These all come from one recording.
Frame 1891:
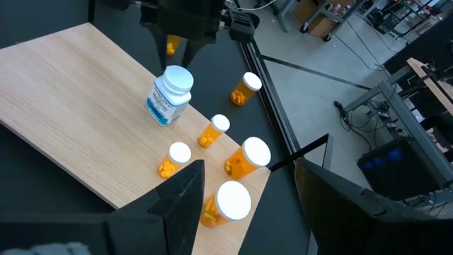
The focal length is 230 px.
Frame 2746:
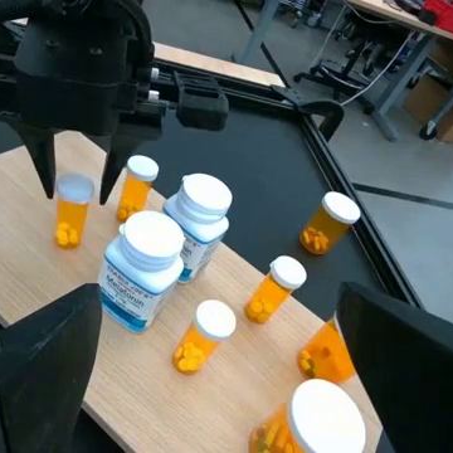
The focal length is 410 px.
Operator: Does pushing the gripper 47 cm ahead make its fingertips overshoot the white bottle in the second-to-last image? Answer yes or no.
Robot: yes
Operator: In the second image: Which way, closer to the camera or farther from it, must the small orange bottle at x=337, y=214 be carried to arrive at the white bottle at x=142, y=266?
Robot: closer
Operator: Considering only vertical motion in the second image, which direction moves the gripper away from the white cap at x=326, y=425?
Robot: up
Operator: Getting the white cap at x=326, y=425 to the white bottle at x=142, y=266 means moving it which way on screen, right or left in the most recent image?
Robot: left
